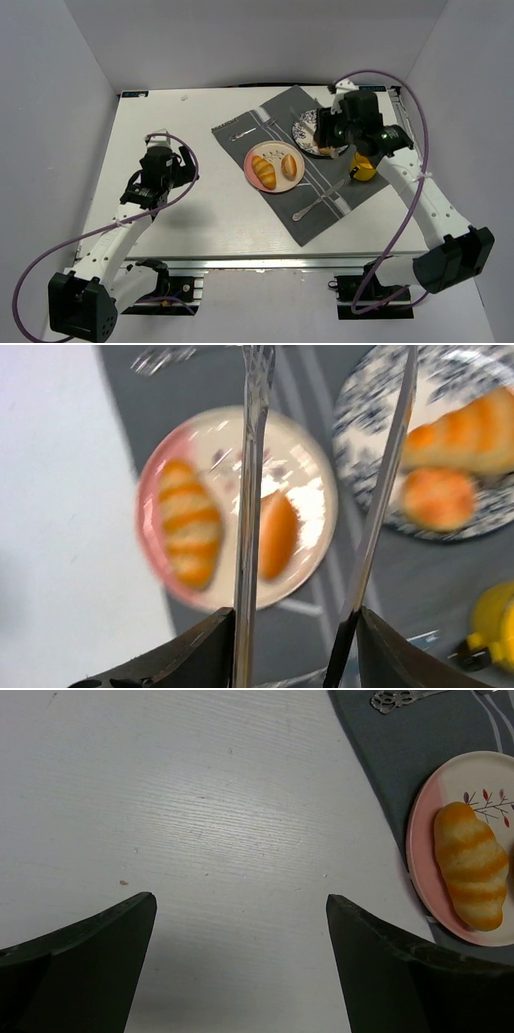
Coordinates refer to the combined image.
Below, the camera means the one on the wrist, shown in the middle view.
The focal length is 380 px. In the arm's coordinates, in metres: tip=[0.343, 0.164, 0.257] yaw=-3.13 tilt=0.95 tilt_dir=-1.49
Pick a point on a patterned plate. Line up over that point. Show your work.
Patterned plate: at (467, 373)
Going straight down, the gripper lands at: (330, 604)
Offset right in the image ~ 0.138 m
Offset up in the image ~ 0.231 m
Image right, in the arm's axes = (cos(yaw), sin(yaw)) = (cos(-3.13), sin(-3.13)) = (-1.000, -0.012)
Image up, in the arm's axes = (-sin(yaw), cos(yaw)) = (0.012, -1.000)
Move = offset right * image right + offset up * image up = 0.138 * (-1.000, -0.012) + 0.231 * (0.012, -1.000) = (-0.135, -0.233) m
Goal = tip + move = (0.343, 0.164) + (-0.135, -0.233) = (0.208, -0.069) m
Length of the move = sqrt((-0.135)**2 + (-0.233)**2) = 0.269 m
Lined up before moving (within 0.02 m)? 0.269 >= 0.02, so no
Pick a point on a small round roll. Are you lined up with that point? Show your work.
Small round roll: at (440, 496)
Going straight down, the gripper lands at: (330, 604)
Offset right in the image ~ 0.100 m
Offset up in the image ~ 0.098 m
Image right, in the arm's axes = (cos(yaw), sin(yaw)) = (cos(-3.13), sin(-3.13)) = (-1.000, -0.012)
Image up, in the arm's axes = (-sin(yaw), cos(yaw)) = (0.012, -1.000)
Move = offset right * image right + offset up * image up = 0.100 * (-1.000, -0.012) + 0.098 * (0.012, -1.000) = (-0.099, -0.099) m
Goal = tip + move = (0.343, 0.164) + (-0.099, -0.099) = (0.244, 0.065) m
Length of the move = sqrt((-0.099)**2 + (-0.099)**2) = 0.140 m
Lined up (within 0.02 m)? 0.140 >= 0.02, so no
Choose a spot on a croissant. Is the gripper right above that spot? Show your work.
Croissant: at (491, 427)
Going straight down, the gripper lands at: (330, 604)
Offset right in the image ~ 0.139 m
Offset up in the image ~ 0.149 m
Image right, in the arm's axes = (cos(yaw), sin(yaw)) = (cos(-3.13), sin(-3.13)) = (-1.000, -0.012)
Image up, in the arm's axes = (-sin(yaw), cos(yaw)) = (0.012, -1.000)
Move = offset right * image right + offset up * image up = 0.139 * (-1.000, -0.012) + 0.149 * (0.012, -1.000) = (-0.137, -0.151) m
Goal = tip + move = (0.343, 0.164) + (-0.137, -0.151) = (0.206, 0.013) m
Length of the move = sqrt((-0.137)**2 + (-0.151)**2) = 0.204 m
Lined up (within 0.02 m)? 0.204 >= 0.02, so no
